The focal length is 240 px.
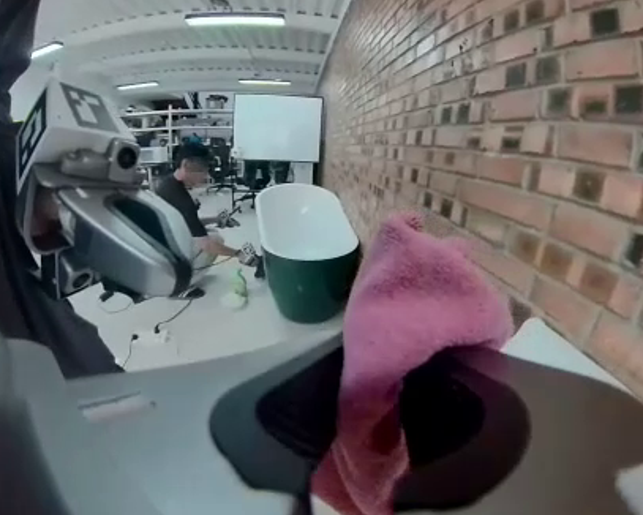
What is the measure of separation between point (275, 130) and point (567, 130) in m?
3.55

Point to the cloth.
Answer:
(408,315)

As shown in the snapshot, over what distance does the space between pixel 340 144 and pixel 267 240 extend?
1169 mm

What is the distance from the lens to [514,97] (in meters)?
0.28

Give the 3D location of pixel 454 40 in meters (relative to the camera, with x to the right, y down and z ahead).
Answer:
(0.318, -0.552, 0.393)

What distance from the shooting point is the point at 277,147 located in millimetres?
3287

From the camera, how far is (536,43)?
0.19 metres

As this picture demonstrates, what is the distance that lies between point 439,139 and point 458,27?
12.22 inches

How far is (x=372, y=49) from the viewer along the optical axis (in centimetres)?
102.1

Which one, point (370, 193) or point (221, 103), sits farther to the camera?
point (221, 103)

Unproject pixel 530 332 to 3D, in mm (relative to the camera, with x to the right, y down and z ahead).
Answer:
(324, 137, 294)

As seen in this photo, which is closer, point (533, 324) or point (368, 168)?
point (533, 324)

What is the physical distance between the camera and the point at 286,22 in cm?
273.0

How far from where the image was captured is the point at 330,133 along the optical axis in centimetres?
255.7

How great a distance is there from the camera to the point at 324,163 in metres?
2.95

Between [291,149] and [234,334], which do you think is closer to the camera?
[234,334]

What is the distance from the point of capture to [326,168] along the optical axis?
113.09 inches

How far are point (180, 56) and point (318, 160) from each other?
4331mm
